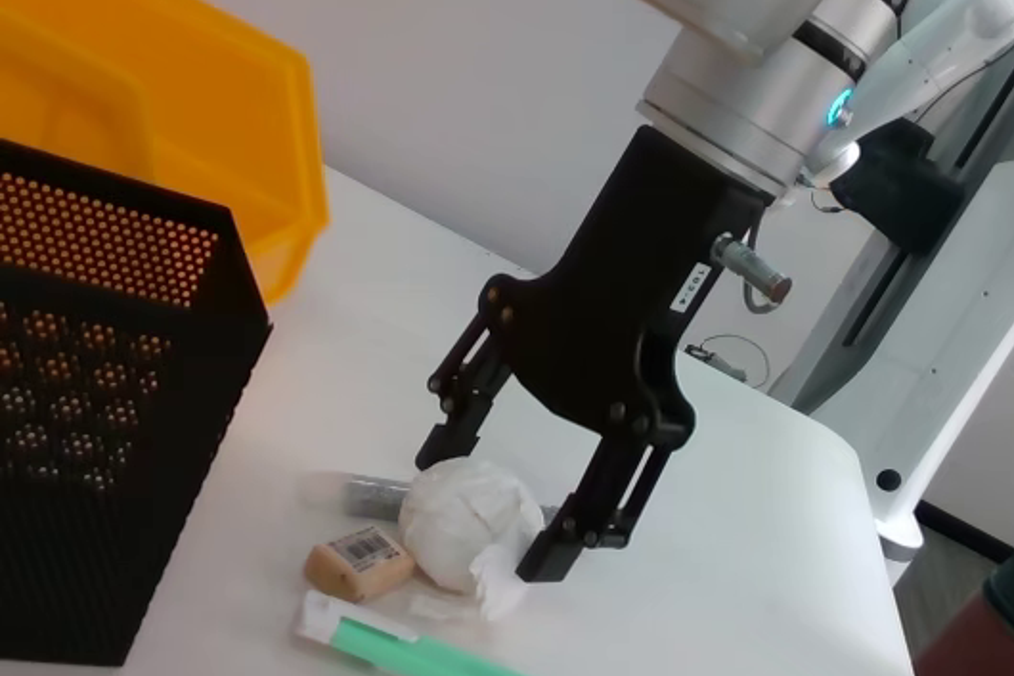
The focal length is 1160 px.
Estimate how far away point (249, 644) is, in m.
0.34
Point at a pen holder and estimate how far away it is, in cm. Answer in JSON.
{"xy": [134, 316], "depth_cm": 26.5}
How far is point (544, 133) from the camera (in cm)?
79.2
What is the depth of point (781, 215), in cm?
254.2
